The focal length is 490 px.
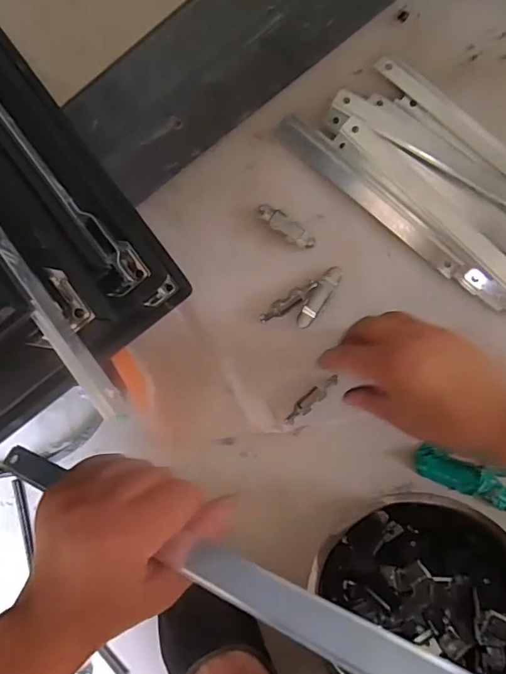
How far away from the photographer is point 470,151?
42.0 cm

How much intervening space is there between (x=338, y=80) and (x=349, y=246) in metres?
0.14

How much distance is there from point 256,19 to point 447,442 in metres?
0.32

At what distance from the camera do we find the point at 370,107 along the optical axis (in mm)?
418

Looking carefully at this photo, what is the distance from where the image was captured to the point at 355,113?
1.363 feet

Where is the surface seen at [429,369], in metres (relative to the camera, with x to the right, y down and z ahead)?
(0.114, 0.021, 0.314)

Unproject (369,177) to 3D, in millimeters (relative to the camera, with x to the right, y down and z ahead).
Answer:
(101, -138, 422)

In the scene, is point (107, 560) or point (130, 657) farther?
point (130, 657)

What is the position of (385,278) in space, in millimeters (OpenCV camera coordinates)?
(116, -51, 425)

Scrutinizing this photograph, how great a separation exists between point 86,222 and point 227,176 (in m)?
0.20

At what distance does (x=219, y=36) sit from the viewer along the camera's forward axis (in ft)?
1.14

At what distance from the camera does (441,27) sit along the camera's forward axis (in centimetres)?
41.9

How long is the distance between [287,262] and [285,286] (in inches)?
0.87

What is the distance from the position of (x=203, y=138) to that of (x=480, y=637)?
0.48 m

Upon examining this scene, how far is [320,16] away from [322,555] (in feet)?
1.41

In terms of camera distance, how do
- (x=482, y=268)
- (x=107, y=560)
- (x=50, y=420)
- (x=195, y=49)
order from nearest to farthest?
(x=107, y=560)
(x=195, y=49)
(x=482, y=268)
(x=50, y=420)

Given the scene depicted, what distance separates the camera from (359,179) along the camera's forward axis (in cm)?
42.5

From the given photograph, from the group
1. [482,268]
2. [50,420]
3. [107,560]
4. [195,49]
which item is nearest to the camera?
[107,560]

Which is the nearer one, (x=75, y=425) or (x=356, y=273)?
(x=356, y=273)

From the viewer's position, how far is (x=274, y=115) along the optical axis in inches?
17.12

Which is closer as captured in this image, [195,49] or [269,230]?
[195,49]

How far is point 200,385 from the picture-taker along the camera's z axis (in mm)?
453

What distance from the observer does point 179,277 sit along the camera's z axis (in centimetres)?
34.7
